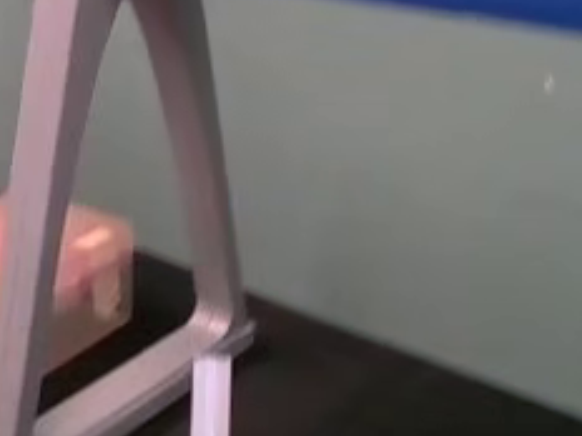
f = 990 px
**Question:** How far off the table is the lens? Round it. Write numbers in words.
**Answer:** eleven inches

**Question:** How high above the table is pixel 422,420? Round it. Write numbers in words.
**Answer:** zero inches

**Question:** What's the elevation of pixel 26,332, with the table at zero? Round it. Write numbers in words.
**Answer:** three inches

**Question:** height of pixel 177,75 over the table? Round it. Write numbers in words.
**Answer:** six inches

